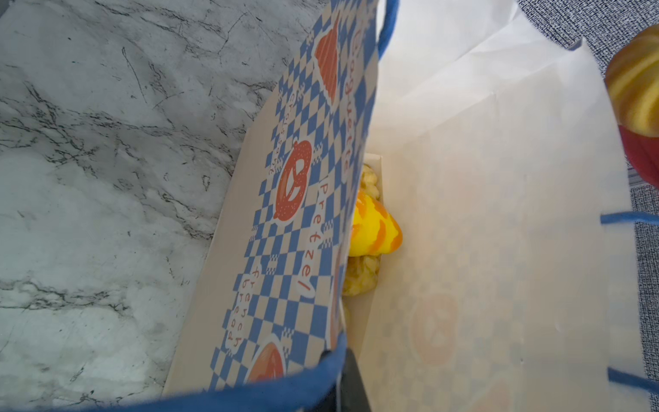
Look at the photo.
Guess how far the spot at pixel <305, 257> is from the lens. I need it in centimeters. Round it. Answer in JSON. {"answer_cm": 12}
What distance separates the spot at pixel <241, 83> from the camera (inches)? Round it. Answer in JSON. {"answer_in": 14}
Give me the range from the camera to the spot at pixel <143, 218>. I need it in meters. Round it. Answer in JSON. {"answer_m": 0.27}
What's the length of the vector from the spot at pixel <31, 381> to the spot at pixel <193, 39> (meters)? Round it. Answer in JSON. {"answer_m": 0.33}
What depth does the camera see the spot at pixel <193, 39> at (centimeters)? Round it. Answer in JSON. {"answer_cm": 33}
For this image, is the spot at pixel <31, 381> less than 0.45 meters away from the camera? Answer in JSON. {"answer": true}
